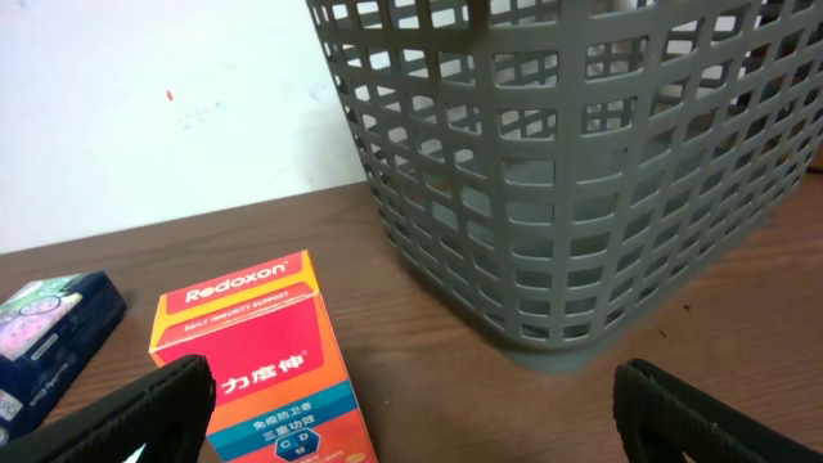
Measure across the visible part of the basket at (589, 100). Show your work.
True size ≈ 38.7 cm
Edge pixels: (369, 182), (797, 182)
Size in pixels = 797 − 369 = 428 px
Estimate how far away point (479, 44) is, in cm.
16.1
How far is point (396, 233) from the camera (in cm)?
36.9
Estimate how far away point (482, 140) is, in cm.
19.1
